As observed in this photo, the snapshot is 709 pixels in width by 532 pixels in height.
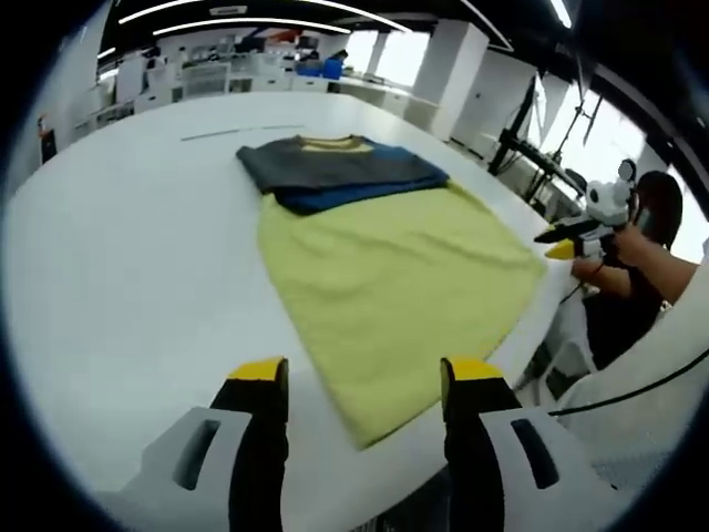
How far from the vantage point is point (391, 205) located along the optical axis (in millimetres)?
285

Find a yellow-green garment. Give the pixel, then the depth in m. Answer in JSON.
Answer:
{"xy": [388, 266], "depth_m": 0.211}

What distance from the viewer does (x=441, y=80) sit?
9.557ft

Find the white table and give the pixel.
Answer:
(122, 277)

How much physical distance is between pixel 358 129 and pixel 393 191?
30.5 cm

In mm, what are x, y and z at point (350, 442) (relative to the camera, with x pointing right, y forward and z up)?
(-8, 107, -105)

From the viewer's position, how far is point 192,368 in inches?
4.36

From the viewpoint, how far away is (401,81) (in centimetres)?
390.6

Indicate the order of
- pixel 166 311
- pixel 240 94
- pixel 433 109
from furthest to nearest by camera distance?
pixel 433 109, pixel 240 94, pixel 166 311

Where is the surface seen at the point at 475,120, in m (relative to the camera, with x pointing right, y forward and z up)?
(2.221, 3.666, 2.829)

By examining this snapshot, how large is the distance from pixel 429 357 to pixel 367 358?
0.154 feet

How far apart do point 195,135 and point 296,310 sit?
436mm

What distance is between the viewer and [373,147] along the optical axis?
0.407m

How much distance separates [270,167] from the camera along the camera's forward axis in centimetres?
27.2

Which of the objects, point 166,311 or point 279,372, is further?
point 166,311

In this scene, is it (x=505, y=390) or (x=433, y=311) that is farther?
(x=433, y=311)

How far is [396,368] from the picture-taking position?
0.146 meters

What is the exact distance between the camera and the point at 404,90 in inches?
150.93

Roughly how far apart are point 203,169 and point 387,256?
27.8 cm
